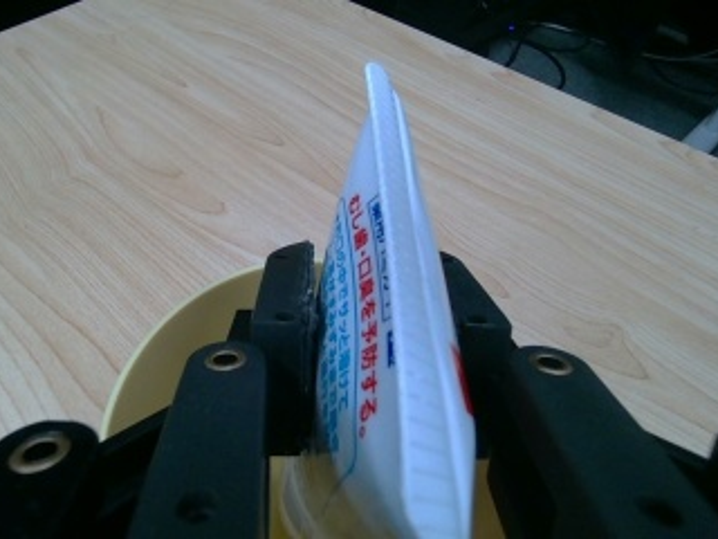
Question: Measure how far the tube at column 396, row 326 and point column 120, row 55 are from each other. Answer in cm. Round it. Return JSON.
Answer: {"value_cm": 39}

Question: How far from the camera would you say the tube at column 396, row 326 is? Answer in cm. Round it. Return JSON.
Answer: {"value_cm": 7}

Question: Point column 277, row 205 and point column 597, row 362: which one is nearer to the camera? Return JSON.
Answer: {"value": "point column 597, row 362"}

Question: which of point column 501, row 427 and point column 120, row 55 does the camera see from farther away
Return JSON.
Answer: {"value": "point column 120, row 55"}

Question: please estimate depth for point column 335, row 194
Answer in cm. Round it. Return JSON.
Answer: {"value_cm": 28}

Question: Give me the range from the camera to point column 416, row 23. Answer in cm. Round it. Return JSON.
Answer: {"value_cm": 141}

